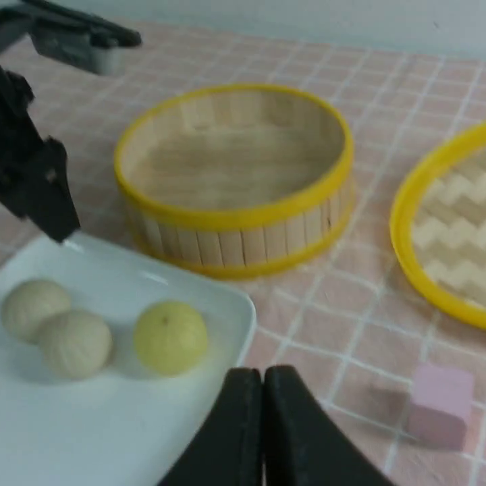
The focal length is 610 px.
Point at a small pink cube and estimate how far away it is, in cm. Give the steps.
Position in the image: (442, 389)
Edge pixels: (433, 445), (447, 367)
Apparent size = √((447 − 433)² + (445 − 367)²) = 79 px
Actual size ≈ 5.0 cm
Distance from the camera = focal length × actual size / apparent size = 610 × 5.0 / 79 = 38.6 cm
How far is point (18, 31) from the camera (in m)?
0.397
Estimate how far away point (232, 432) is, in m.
0.089
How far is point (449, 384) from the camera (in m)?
0.387
